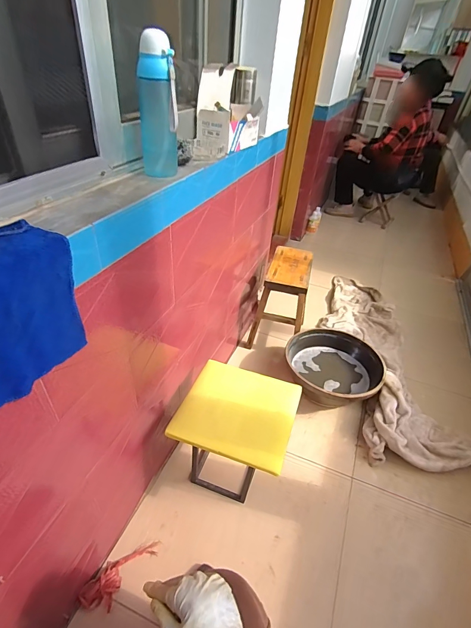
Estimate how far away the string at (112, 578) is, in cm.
88.1
